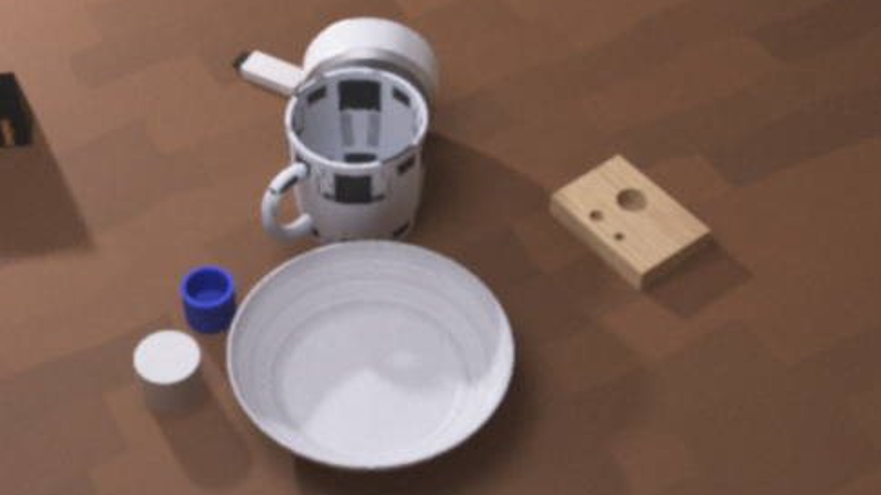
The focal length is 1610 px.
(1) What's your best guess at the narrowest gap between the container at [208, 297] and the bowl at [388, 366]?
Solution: 2 cm
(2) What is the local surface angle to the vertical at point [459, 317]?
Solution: 47 degrees
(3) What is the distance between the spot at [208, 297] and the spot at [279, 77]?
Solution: 19 cm
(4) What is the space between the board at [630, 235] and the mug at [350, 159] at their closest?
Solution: 8 cm
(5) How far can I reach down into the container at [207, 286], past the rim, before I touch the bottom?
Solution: 2 cm
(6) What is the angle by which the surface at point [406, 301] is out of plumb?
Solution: 51 degrees
